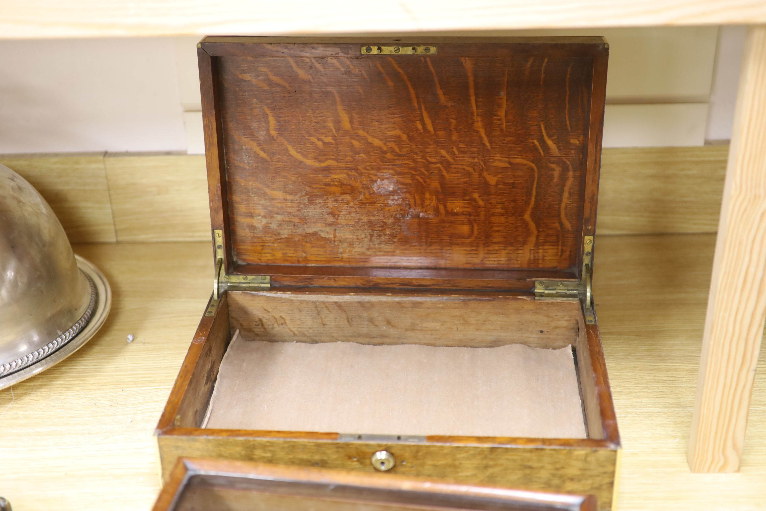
[request] If I'm looking through this camera, how far away is the hinged lid at pixel (404, 159)? Give it in centimetres.
[reply] 96.6 cm.
[request] Compute the depth of pixel (147, 97) in camera coordinates. Give it in centimetres.
[reply] 113.9 cm.
[request] From where this photo was taken, how far away is pixel (1, 102)? Give it in centimetres.
[reply] 114.0 cm.
[request] Which is farther from the spot the photo was taken from, pixel (150, 130) or pixel (21, 408)?
[reply] Pixel (150, 130).
[request] What distance separates the hinged lid at pixel (404, 159) from pixel (150, 130)? Give it in centimetres.
[reply] 33.0 cm.
